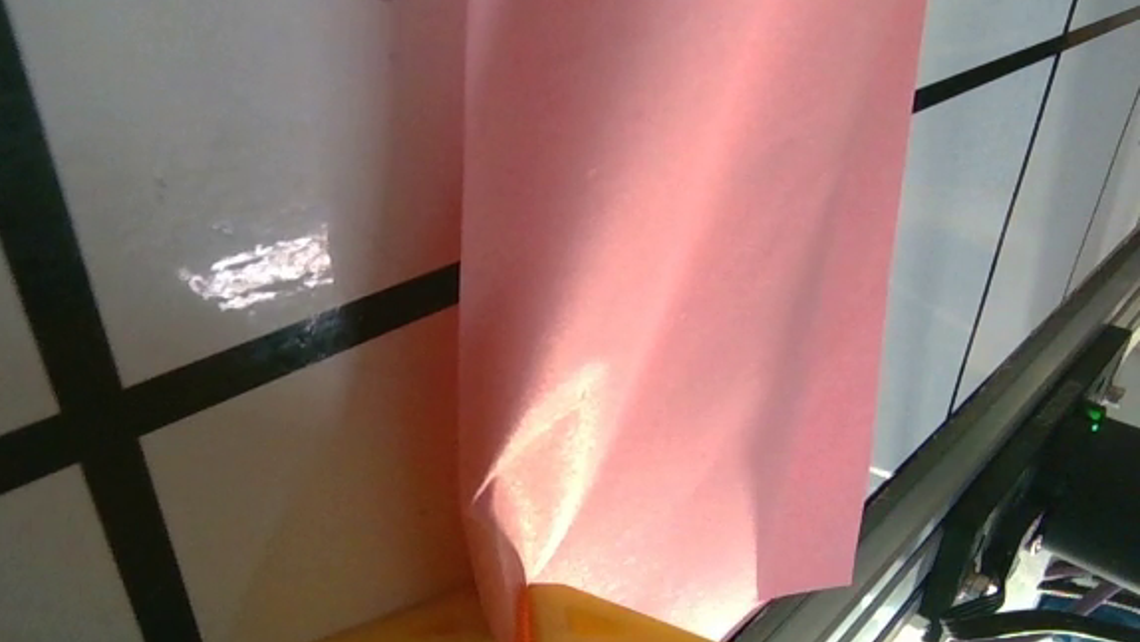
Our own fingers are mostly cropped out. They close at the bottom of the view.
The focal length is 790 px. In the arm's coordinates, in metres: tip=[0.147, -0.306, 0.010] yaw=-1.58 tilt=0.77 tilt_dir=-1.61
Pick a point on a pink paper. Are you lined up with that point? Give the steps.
Pink paper: pixel (696, 20)
Where the gripper would land, going straight down: (512, 618)
Gap right in the image ≈ 0.023 m
Gap up in the image ≈ 0.065 m
Image right, in the arm's axes = (cos(yaw), sin(yaw)) = (cos(-1.58), sin(-1.58)) = (-0.009, -1.000)
Image up, in the arm's axes = (-sin(yaw), cos(yaw)) = (1.000, -0.009)
Move = gap right · image right + gap up · image up = 0.023 · (-0.009, -1.000) + 0.065 · (1.000, -0.009) = (0.065, -0.024) m
New position = tip + move = (0.147, -0.306) + (0.065, -0.024) = (0.212, -0.330) m
Distance to move = √(0.065² + (-0.024)²) = 0.069 m
Lined up (within 0.02 m)? 0.069 ≥ 0.02, so no
